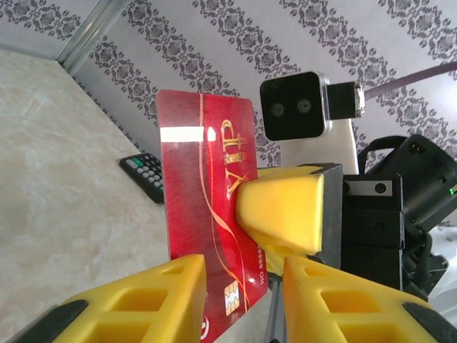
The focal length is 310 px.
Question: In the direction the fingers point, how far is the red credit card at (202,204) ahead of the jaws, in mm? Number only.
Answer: 14

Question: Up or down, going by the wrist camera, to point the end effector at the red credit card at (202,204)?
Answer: up

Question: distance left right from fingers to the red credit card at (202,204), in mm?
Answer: left by 14

